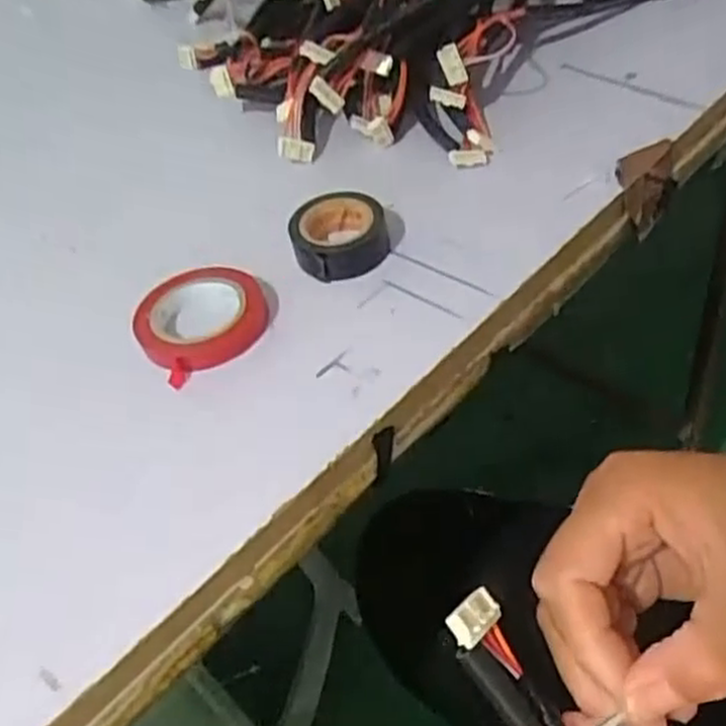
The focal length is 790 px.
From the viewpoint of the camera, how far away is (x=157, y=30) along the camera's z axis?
2.123 ft

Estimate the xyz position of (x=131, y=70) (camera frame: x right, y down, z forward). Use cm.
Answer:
(-17.0, -22.1, 65.1)

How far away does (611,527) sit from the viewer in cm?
22.8

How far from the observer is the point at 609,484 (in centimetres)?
23.6

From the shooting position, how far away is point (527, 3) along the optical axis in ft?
1.626

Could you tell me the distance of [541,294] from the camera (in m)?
0.385

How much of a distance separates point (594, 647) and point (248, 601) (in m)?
0.142

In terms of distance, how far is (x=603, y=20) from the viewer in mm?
522

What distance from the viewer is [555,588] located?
22.7 centimetres

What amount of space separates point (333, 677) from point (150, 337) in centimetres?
69.6

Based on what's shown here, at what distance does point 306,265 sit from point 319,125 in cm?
15.4

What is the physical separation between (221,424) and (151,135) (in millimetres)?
229

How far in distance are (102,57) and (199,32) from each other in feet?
0.301

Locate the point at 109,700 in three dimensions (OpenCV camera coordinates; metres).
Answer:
(-0.085, 0.118, 0.280)

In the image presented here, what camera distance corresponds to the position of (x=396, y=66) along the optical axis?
1.547 feet

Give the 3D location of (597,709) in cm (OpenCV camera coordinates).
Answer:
(7.3, 10.7, 23.0)

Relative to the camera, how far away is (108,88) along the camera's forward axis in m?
0.650
